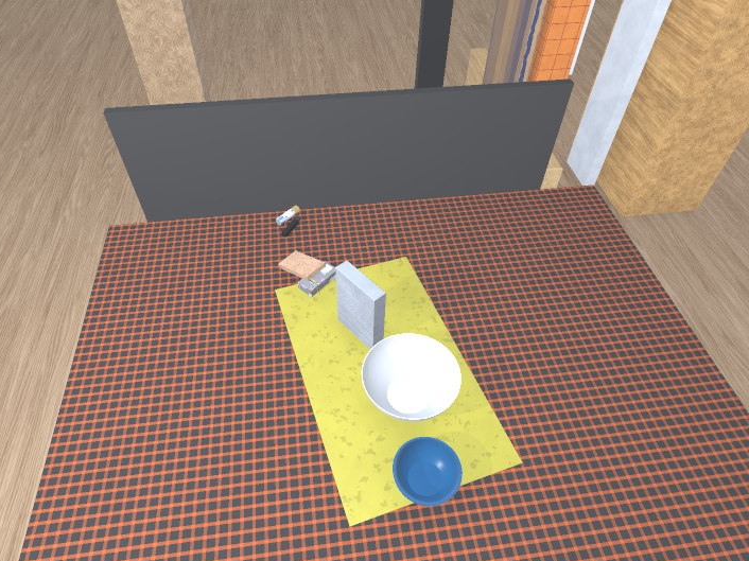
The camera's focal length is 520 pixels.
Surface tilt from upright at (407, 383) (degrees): 90°
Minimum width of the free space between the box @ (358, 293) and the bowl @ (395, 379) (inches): 0.8 in
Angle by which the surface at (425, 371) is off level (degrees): 48°
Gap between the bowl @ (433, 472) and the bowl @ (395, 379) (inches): 0.7 in
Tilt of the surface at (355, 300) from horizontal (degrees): 90°
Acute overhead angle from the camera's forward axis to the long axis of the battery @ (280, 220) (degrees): 38°
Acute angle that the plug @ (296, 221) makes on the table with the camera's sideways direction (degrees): 63°
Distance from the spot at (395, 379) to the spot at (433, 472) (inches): 5.6 in
